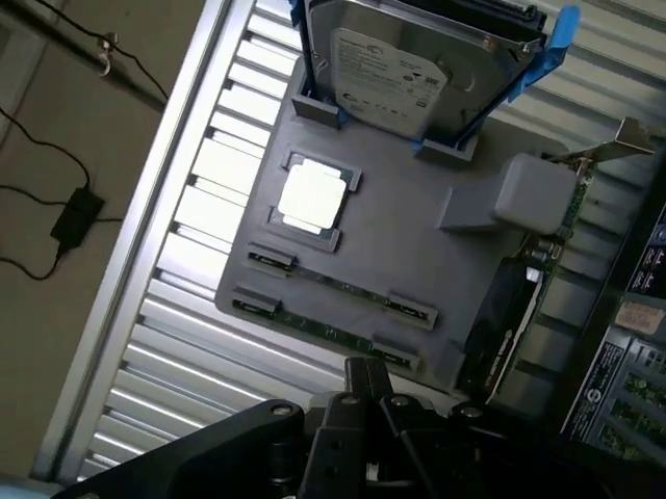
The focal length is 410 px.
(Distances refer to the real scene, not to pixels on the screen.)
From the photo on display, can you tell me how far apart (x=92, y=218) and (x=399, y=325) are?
3.840 ft

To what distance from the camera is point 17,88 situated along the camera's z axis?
3.887 feet

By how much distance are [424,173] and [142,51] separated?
1.186 meters

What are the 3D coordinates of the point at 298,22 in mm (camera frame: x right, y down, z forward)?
(-16, -109, 191)

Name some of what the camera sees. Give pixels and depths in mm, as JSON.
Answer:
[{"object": "ram", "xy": [317, 325], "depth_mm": 311}]

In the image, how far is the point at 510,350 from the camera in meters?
0.236

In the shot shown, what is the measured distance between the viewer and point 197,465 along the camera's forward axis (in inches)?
3.22

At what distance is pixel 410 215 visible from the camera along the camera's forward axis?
30.8 centimetres

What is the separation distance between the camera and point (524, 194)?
0.170 m

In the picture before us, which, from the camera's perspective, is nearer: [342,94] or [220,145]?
[342,94]

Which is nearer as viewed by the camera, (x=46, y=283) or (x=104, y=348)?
(x=104, y=348)

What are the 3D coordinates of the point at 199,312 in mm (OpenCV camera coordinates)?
(-106, 47, 328)

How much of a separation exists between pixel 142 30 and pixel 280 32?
1.102 meters

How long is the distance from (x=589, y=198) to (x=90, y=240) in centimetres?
127.5

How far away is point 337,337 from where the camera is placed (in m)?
0.313

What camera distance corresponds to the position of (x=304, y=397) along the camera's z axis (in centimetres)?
32.8

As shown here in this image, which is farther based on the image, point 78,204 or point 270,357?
point 78,204

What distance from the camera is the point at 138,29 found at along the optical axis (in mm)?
1171
